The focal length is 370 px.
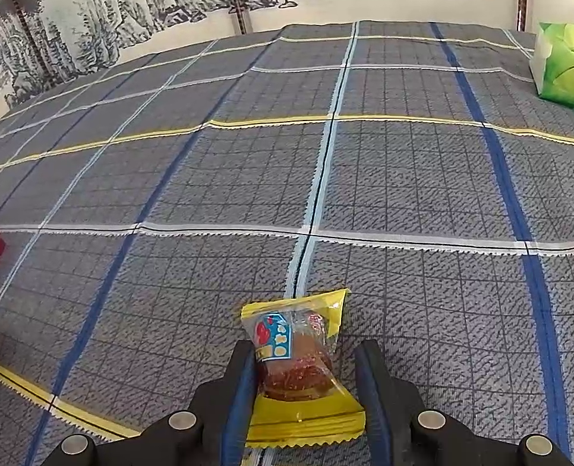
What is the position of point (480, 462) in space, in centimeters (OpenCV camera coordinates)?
(3.9, 4.7, 5.6)

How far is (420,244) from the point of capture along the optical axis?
0.518 feet

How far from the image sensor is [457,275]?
142 millimetres

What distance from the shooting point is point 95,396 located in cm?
13.2

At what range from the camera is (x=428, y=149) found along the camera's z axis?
0.676ft

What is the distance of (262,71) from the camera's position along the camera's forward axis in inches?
13.56

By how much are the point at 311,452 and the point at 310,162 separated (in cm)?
15.9

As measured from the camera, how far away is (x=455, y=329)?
0.13 meters

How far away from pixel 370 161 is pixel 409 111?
0.07 metres

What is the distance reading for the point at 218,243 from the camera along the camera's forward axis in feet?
0.60

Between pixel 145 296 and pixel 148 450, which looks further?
pixel 145 296

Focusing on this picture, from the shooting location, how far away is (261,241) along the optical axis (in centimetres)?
17.8

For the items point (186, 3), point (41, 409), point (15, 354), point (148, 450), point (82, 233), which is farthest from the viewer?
point (186, 3)

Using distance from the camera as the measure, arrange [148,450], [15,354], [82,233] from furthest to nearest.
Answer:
[82,233], [15,354], [148,450]

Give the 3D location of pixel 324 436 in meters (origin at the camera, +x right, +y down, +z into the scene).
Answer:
(0.011, 0.061, 0.098)

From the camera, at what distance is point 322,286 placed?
0.15m

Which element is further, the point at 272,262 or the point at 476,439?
the point at 272,262

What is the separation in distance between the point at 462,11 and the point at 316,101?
42.6cm

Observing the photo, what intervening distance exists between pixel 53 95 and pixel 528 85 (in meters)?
0.73

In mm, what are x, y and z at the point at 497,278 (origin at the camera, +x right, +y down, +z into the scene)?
(90, 18, 137)

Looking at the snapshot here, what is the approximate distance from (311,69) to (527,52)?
25.8 centimetres

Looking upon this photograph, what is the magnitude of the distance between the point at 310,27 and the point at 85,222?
1.300 feet
